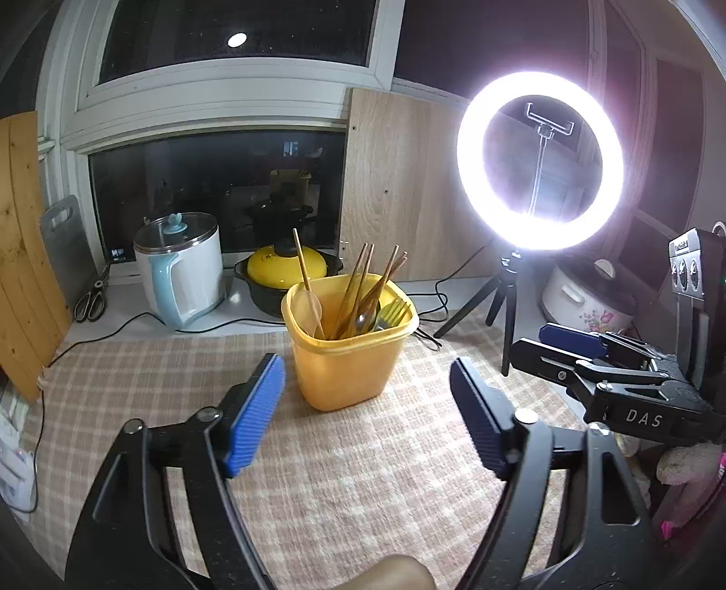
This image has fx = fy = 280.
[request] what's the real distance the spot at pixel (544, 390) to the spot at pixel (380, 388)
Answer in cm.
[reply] 30.8
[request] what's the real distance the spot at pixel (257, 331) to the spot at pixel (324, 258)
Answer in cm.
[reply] 19.3
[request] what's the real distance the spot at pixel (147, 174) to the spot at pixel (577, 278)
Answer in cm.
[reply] 97.7
